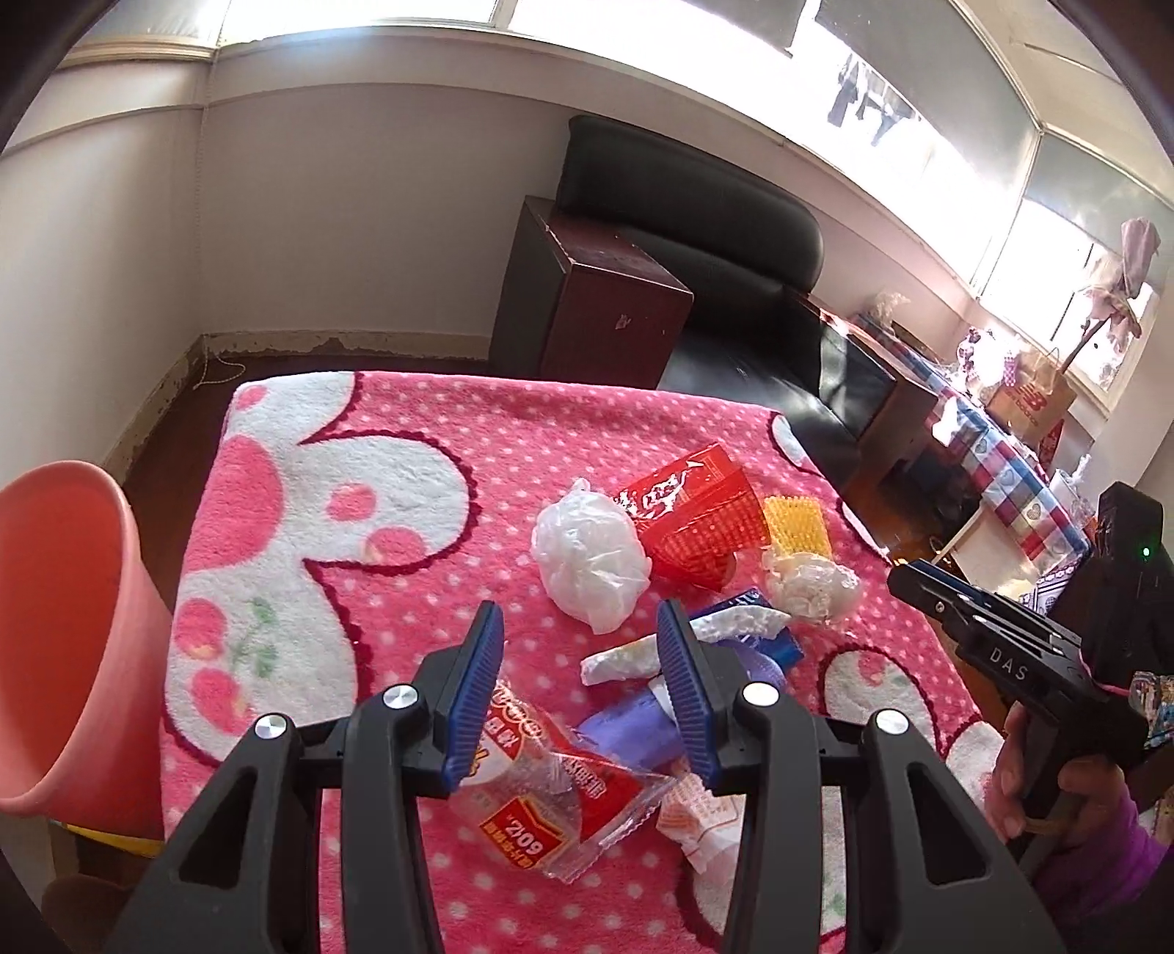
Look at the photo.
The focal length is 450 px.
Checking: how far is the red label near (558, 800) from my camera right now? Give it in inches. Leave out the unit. 5.1
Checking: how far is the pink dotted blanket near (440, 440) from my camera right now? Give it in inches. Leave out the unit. 11.8
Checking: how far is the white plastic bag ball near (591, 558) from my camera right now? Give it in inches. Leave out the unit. 8.0
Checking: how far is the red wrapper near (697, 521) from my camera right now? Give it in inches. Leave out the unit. 9.5
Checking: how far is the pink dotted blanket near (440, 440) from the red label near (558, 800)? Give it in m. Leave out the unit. 0.240
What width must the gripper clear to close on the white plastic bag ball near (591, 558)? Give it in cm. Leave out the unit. 6.7
